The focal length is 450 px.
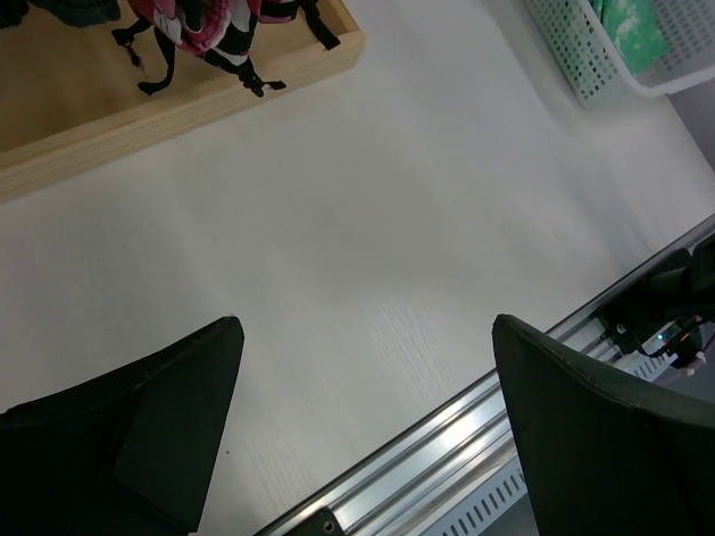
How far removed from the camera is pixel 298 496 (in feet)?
1.403

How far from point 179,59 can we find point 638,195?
64.3 cm

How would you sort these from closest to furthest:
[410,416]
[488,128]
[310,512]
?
[310,512]
[410,416]
[488,128]

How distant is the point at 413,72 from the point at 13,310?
1.695ft

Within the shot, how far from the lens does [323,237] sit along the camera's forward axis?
1.621 feet

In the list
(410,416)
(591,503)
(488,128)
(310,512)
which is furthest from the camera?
(488,128)

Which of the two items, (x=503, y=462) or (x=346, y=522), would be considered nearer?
(x=346, y=522)

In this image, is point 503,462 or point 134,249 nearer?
point 134,249

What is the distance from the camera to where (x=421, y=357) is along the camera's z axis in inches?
19.47

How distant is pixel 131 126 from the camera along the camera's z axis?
42.1 centimetres

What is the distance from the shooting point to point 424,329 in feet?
1.650

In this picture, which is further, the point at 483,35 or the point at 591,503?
the point at 483,35

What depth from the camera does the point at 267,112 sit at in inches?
20.08

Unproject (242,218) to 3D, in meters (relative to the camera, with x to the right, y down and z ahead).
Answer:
(-0.122, -0.053, 0.474)

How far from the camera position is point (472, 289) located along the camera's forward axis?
53.2cm

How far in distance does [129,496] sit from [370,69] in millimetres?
566

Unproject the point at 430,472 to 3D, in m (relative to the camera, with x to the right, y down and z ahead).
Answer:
(0.077, 0.218, 0.468)

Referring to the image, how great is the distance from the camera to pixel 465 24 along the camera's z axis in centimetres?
62.4

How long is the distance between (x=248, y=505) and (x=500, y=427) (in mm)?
283

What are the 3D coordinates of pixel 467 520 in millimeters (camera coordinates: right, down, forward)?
(118, 271, 468)

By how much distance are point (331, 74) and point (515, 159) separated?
266 mm

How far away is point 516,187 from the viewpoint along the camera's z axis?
0.584 metres

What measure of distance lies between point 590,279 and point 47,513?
24.85 inches
